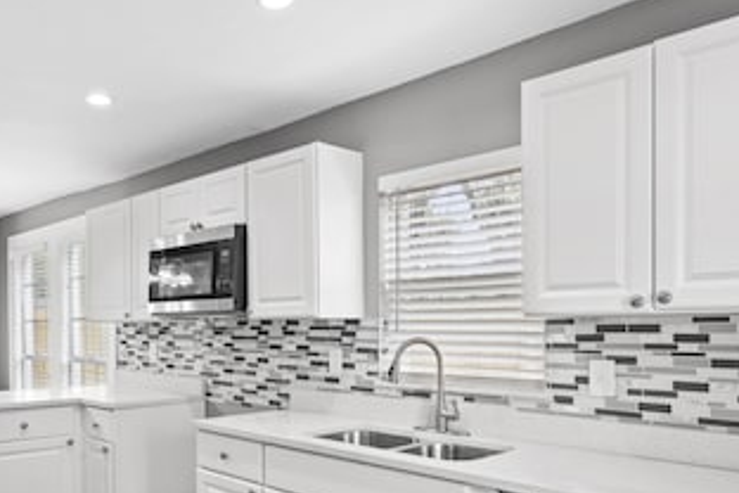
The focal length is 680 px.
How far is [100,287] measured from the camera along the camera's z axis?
4311 mm

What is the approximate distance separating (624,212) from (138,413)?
8.51ft

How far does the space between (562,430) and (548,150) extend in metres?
0.99

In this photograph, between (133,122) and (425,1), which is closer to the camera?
(425,1)

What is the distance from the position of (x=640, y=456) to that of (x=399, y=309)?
3.87 feet

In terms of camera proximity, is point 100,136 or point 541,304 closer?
point 541,304

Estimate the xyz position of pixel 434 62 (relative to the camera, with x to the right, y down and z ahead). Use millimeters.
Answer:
(245, -749, 3053)

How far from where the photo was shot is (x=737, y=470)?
2.18 meters

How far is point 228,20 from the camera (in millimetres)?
2559

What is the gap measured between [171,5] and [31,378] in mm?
4540

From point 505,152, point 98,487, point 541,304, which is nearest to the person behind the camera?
point 541,304

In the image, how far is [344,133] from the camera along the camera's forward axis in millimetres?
3490

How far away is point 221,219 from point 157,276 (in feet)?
1.90

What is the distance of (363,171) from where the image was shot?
3348 millimetres

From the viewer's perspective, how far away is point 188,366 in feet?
13.7

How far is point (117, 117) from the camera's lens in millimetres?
3567

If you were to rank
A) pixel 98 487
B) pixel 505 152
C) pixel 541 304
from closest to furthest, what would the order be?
pixel 541 304 → pixel 505 152 → pixel 98 487

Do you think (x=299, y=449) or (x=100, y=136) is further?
(x=100, y=136)

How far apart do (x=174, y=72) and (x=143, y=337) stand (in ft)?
7.16

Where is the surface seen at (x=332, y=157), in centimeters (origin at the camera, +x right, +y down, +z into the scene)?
(-19, -39, 321)

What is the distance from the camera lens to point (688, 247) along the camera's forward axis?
6.71 feet

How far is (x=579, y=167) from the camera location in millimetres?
2262

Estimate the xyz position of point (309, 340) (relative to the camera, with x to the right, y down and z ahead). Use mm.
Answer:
(-321, 486, 3485)
